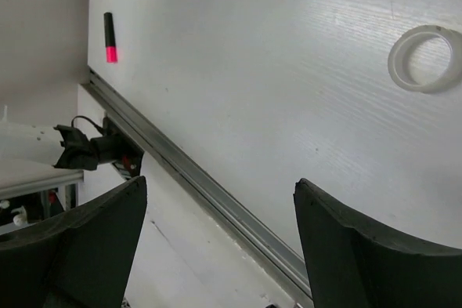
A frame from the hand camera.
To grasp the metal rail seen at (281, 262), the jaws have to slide right.
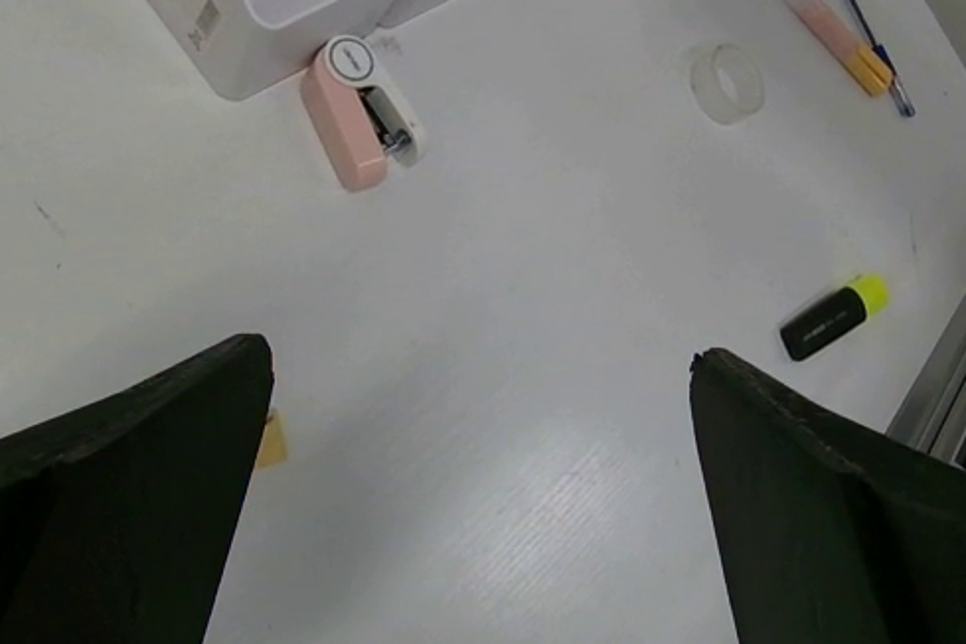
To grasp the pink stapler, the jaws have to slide left.
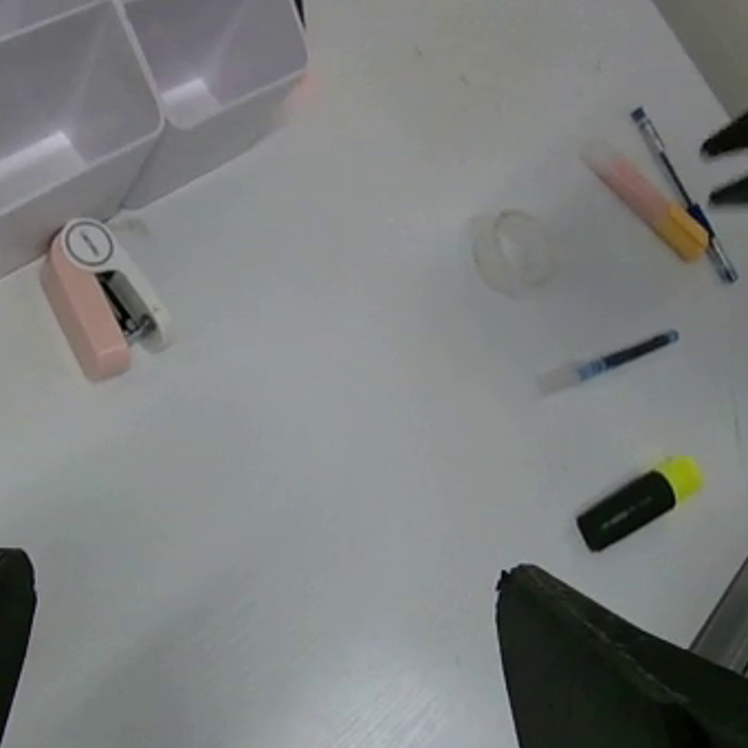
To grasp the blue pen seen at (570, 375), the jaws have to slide right.
